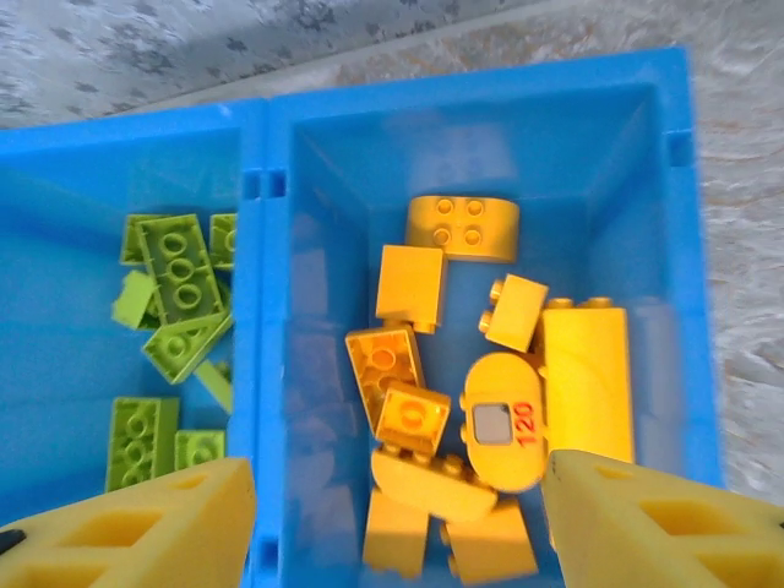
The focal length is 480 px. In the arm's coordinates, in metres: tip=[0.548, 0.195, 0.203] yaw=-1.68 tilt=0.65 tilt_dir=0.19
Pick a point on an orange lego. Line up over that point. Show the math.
Orange lego: at (474, 229)
Spot straight below the gripper: (463, 418)
Error right in the image: about 0.010 m
Error up in the image: about 0.098 m
Image right, in the arm's axes = (cos(yaw), sin(yaw)) = (cos(-1.68), sin(-1.68)) = (-0.109, -0.994)
Image up, in the arm's axes = (-sin(yaw), cos(yaw)) = (0.994, -0.109)
Move = error right * image right + error up * image up = 0.010 * (-0.109, -0.994) + 0.098 * (0.994, -0.109) = (0.096, -0.021) m
Target = tip + move = (0.548, 0.195) + (0.096, -0.021) = (0.644, 0.174) m
Length of the move = sqrt(0.096^2 + (-0.021)^2) = 0.098 m
Lined up before the move (within 0.02 m)? 0.098 >= 0.02, so no
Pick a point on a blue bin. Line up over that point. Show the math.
Blue bin: at (586, 140)
Spot straight below the gripper: (463, 418)
Error right in the image: about 0.061 m
Error up in the image: about 0.117 m
Image right, in the arm's axes = (cos(yaw), sin(yaw)) = (cos(-1.68), sin(-1.68)) = (-0.109, -0.994)
Image up, in the arm's axes = (-sin(yaw), cos(yaw)) = (0.994, -0.109)
Move = error right * image right + error up * image up = 0.061 * (-0.109, -0.994) + 0.117 * (0.994, -0.109) = (0.110, -0.073) m
Target = tip + move = (0.548, 0.195) + (0.110, -0.073) = (0.658, 0.122) m
Length of the move = sqrt(0.110^2 + (-0.073)^2) = 0.132 m
Lined up before the move (within 0.02 m)? 0.132 >= 0.02, so no
